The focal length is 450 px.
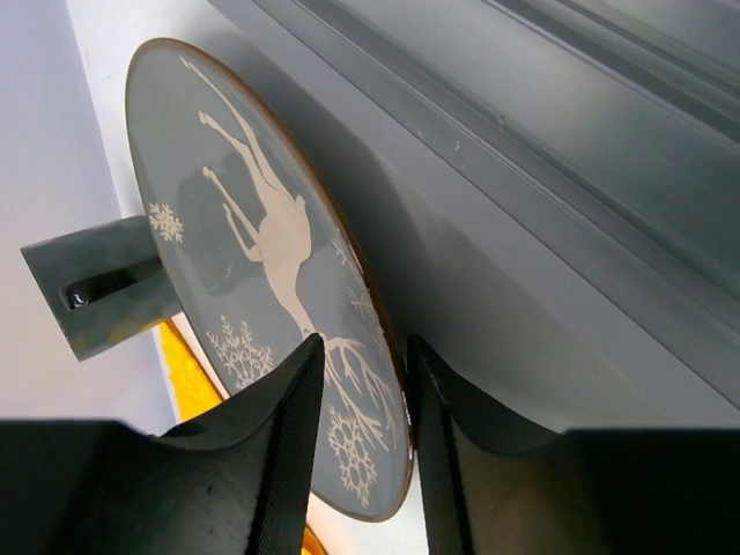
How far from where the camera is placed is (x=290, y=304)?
7.52 inches

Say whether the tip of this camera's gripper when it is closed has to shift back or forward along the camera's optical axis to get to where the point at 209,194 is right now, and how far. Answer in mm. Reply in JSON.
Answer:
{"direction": "forward", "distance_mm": 49}

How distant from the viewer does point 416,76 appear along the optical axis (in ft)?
0.386

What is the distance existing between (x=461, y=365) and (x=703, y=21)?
0.103m

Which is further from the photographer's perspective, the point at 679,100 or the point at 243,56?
the point at 243,56

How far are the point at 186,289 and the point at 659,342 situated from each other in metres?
0.232

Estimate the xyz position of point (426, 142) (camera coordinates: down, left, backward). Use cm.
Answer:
(-3.6, -1.5, -12.3)

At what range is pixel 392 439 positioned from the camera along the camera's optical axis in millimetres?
163

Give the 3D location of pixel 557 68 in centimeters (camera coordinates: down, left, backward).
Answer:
(-4.2, -3.7, -9.0)

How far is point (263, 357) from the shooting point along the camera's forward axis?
0.233 meters

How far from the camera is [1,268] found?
1.403ft

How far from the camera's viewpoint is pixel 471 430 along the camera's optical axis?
65mm

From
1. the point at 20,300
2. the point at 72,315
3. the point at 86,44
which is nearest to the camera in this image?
the point at 72,315

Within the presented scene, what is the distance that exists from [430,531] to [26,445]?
73 millimetres

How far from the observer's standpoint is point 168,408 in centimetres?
84.0

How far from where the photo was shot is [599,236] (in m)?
0.098

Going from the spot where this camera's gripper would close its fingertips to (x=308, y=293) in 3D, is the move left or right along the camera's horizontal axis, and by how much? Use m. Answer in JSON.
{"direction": "left", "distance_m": 0.022}

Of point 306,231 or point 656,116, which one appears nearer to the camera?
point 656,116

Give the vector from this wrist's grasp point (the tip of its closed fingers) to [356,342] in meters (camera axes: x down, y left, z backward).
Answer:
(0.005, 0.003, -0.011)

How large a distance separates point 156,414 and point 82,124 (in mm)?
605

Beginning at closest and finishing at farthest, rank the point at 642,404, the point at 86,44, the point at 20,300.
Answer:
the point at 642,404
the point at 86,44
the point at 20,300

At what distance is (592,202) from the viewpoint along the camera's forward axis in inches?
3.78

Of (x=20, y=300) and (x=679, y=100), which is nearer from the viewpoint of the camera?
(x=679, y=100)

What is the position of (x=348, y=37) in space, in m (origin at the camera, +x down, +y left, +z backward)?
(-0.069, 0.007, -0.130)

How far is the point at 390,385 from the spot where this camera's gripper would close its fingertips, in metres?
0.020

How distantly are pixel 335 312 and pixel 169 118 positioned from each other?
108mm

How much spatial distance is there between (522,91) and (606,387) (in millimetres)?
70
